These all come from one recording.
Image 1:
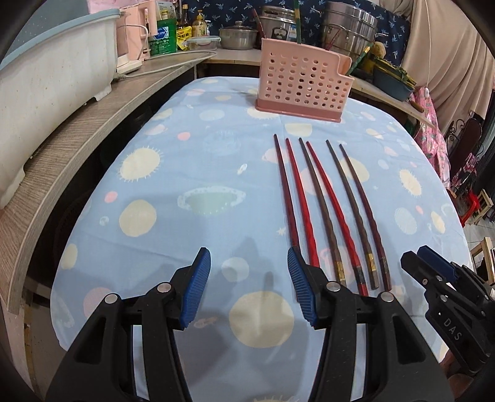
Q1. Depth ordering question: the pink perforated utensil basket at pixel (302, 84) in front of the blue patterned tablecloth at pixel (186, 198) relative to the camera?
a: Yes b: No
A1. b

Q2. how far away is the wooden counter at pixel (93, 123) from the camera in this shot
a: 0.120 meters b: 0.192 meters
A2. b

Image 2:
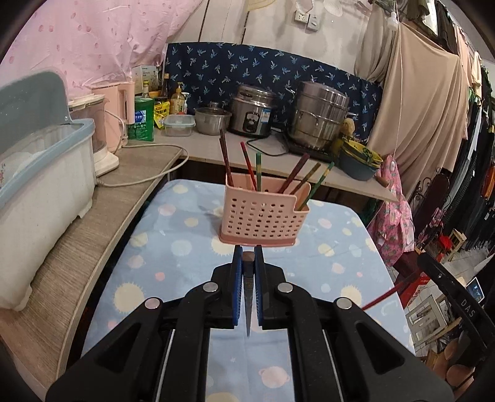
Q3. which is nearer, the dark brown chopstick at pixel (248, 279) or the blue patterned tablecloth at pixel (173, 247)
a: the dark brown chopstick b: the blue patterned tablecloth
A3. a

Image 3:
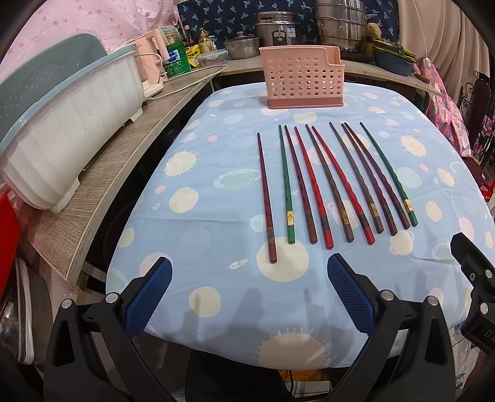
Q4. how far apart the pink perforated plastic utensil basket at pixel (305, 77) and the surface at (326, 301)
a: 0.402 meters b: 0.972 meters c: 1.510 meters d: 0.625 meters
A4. a

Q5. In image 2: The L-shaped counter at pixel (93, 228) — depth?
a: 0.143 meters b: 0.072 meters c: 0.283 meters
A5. c

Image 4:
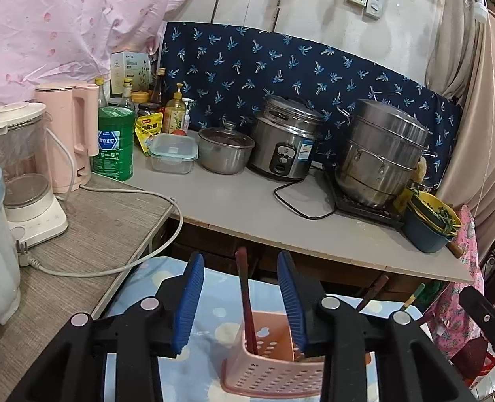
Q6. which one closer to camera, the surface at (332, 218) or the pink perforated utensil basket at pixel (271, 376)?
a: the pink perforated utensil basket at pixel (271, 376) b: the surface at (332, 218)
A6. a

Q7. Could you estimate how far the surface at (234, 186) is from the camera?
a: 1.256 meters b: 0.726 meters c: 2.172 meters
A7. b

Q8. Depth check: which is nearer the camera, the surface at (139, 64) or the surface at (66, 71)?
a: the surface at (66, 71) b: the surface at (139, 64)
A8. a

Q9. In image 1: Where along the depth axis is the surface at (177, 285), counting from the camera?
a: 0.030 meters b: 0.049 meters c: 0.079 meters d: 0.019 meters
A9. c

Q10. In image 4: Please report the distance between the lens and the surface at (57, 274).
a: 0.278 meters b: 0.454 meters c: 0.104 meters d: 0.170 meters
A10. a

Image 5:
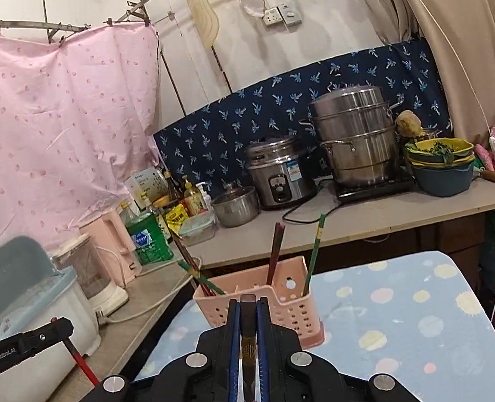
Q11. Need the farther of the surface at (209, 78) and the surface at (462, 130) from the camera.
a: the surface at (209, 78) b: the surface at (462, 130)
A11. a

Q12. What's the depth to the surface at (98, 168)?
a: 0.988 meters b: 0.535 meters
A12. a

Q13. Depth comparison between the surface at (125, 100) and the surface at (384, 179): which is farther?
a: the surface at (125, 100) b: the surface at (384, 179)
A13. a

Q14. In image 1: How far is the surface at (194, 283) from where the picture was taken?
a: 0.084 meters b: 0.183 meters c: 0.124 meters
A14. a

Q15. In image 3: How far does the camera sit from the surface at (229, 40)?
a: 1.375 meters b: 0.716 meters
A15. b

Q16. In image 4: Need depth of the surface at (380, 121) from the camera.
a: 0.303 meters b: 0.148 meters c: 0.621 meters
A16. c

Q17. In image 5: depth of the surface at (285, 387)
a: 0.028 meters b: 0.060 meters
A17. b

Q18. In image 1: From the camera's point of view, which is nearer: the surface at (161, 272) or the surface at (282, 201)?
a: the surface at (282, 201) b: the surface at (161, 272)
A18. b

